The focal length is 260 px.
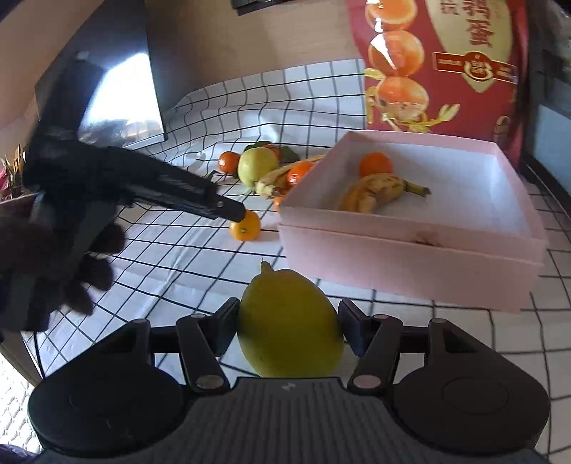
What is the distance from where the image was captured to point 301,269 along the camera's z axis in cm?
22.4

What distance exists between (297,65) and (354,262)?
1.339 ft

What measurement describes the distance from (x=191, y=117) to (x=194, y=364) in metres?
0.57

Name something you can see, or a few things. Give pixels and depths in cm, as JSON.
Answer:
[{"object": "small orange", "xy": [375, 164], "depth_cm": 30.1}, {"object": "pink box", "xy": [410, 264], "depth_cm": 16.6}, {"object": "banana", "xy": [374, 187], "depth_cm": 26.1}, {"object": "dark monitor", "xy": [117, 89], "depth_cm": 42.3}, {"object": "yellow-green pear", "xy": [289, 324], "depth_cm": 10.8}]

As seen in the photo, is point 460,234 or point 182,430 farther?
point 460,234

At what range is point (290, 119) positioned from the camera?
437mm

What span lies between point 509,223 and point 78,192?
327 millimetres

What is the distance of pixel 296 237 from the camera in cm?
20.2

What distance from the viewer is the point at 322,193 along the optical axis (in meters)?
0.24

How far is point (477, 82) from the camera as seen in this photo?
8.90 inches

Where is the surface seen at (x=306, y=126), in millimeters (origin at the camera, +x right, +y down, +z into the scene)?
(32, -196, 431)

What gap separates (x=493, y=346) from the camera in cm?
13.0

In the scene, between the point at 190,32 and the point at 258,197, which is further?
the point at 190,32

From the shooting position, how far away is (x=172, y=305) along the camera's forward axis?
22.6 centimetres

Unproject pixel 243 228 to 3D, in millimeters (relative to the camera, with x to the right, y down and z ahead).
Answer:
(-45, -12, 268)

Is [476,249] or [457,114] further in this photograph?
[457,114]

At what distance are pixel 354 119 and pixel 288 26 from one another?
0.22 meters

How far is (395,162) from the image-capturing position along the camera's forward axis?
0.31 metres
